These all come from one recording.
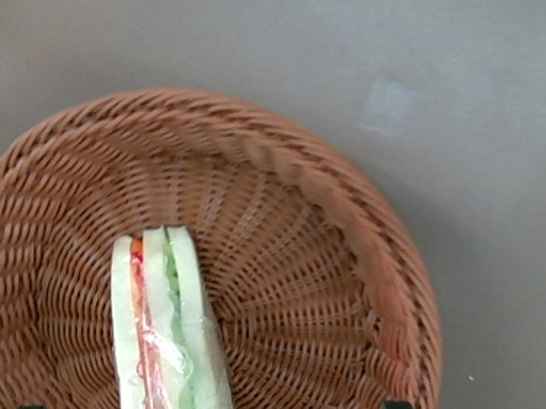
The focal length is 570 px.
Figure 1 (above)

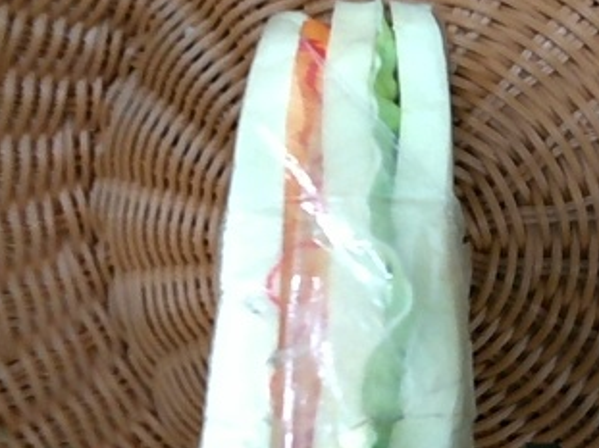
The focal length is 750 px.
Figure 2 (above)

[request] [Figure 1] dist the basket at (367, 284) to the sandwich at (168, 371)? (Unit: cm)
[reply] 13.0 cm
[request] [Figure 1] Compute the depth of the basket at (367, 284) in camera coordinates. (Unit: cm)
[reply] 34.3 cm
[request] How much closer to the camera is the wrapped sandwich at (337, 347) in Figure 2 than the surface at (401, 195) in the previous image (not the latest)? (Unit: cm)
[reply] 20.1 cm
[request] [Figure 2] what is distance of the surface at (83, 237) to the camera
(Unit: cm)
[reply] 26.9 cm
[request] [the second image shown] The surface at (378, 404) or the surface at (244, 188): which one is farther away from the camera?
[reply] The surface at (244, 188)
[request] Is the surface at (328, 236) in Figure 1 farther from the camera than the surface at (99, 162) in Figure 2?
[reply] Yes
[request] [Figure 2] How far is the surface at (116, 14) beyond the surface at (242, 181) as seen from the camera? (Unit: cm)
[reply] 7.3 cm
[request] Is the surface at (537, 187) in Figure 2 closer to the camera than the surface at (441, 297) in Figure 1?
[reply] Yes
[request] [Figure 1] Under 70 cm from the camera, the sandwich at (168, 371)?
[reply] Yes
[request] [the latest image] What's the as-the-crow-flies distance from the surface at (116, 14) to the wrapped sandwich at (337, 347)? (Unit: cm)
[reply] 15.1 cm
